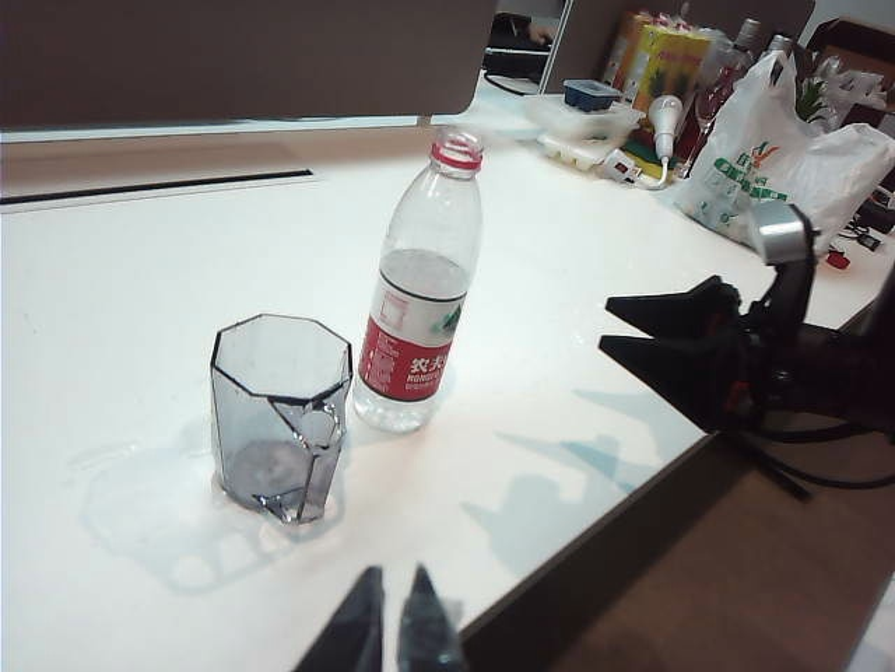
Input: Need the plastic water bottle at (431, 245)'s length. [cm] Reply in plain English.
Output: Estimated 22.2 centimetres.
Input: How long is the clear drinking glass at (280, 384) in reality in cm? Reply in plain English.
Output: around 12.5 centimetres
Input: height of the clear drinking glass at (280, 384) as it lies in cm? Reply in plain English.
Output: I'd say 10.4 centimetres.
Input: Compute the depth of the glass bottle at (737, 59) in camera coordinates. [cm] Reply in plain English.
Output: About 132.8 centimetres from the camera.
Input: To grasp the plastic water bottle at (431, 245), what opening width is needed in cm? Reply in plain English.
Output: I'd say 6.0 centimetres.
